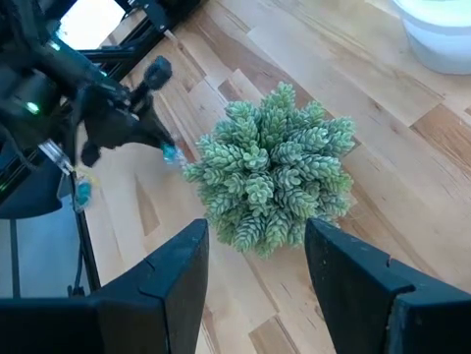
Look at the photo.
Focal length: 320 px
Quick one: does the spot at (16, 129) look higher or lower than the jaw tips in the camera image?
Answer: The spot at (16, 129) is higher in the camera image.
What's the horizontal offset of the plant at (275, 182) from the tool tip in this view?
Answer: Roughly 2.4 cm right.
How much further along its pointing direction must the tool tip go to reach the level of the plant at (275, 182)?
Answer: 13.8 cm.
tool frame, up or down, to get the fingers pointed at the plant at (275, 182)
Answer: The gripper should go down.
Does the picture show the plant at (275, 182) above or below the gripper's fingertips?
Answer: In the picture, the plant at (275, 182) is above the gripper's fingertips.
